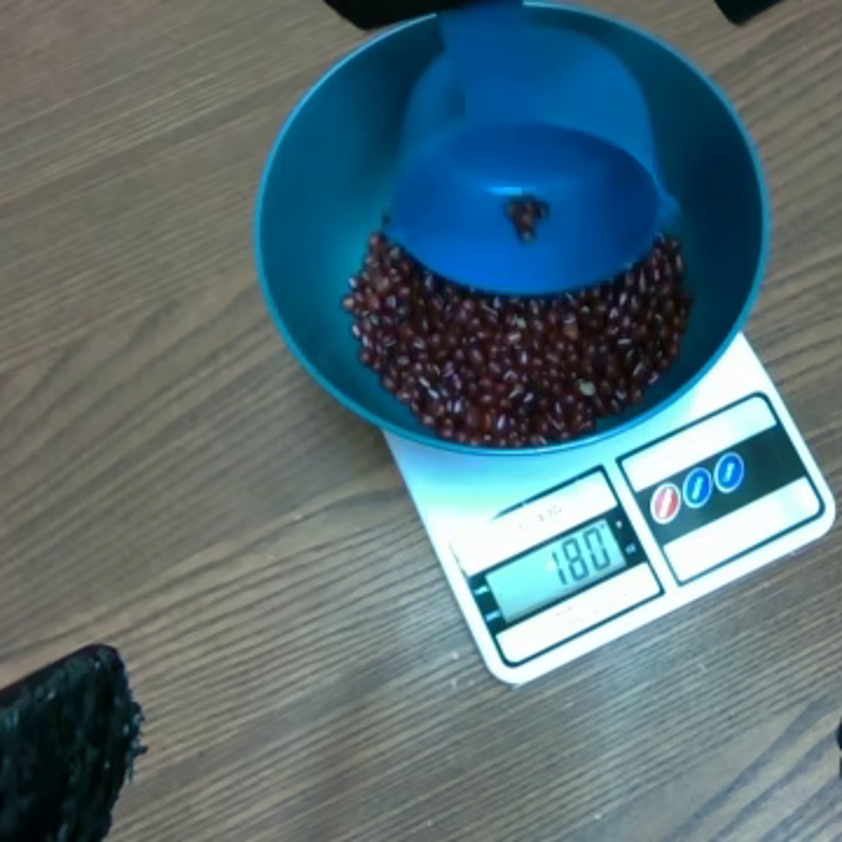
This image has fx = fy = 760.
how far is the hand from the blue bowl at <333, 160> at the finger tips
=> approximately 23.7 cm
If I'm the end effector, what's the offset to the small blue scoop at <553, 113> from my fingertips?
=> right 1.4 cm, then up 5.6 cm, then forward 16.6 cm
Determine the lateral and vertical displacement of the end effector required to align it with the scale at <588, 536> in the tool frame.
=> right 3.2 cm, then down 9.9 cm
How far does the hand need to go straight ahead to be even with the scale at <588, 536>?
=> approximately 17.8 cm
